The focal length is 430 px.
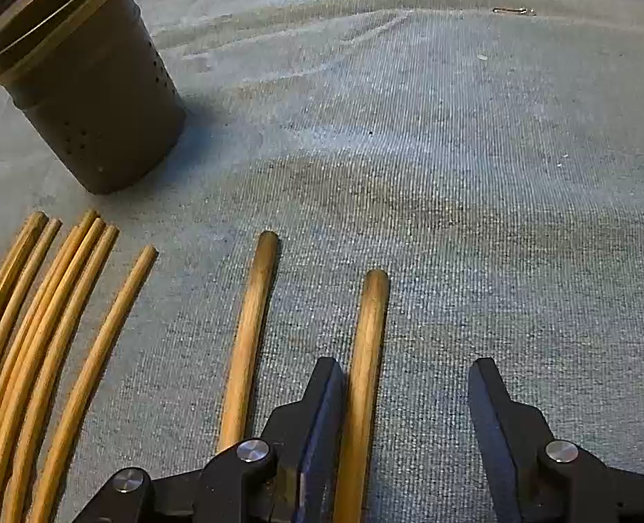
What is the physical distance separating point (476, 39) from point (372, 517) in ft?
0.754

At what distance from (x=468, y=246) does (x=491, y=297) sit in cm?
2.1

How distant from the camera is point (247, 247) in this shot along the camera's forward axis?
161mm

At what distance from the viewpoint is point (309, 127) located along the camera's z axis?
188mm

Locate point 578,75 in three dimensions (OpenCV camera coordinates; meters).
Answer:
(0.126, -0.097, 0.173)

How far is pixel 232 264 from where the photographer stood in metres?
0.159

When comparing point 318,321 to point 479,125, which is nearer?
point 318,321

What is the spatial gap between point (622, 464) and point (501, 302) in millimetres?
66

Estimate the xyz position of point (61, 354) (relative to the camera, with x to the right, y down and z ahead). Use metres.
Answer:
(-0.116, 0.039, 0.158)

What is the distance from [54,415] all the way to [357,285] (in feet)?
0.455

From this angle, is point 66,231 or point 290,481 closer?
point 290,481

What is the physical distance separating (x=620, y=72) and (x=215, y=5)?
0.302m

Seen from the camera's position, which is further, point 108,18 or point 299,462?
point 108,18

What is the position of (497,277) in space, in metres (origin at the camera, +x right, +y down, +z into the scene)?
(0.057, 0.005, 0.132)

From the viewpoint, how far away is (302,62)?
22.0 centimetres

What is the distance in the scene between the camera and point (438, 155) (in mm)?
163

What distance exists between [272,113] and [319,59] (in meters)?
0.048

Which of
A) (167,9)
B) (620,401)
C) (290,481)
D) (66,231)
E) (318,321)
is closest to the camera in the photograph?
(290,481)

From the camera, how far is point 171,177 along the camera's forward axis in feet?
0.637

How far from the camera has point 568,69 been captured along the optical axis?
176 mm

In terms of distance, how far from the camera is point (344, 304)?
0.140 m

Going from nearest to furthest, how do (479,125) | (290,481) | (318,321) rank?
(290,481)
(318,321)
(479,125)

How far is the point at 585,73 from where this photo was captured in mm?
173
